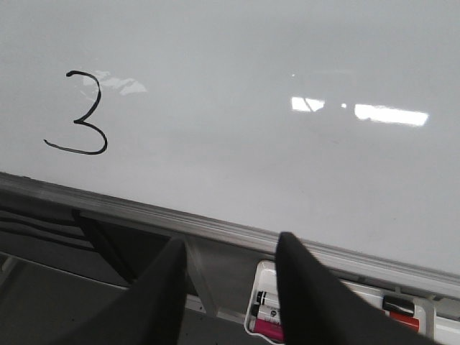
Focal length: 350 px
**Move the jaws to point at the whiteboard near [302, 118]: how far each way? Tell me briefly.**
56 mm right and 9 mm up, then it's aligned.

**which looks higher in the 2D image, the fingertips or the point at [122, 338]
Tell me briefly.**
The fingertips are higher in the 2D image.

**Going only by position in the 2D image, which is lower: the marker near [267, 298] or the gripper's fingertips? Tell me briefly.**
In the 2D image, the marker near [267, 298] appears lower than the gripper's fingertips.

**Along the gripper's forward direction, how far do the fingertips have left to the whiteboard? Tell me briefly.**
Around 170 mm to go.

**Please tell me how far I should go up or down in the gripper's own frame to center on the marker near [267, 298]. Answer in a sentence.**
The gripper's vertical error to the marker near [267, 298], expressed in its own frame, is 224 mm down.

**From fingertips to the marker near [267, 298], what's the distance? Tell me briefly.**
About 329 mm from the marker near [267, 298].

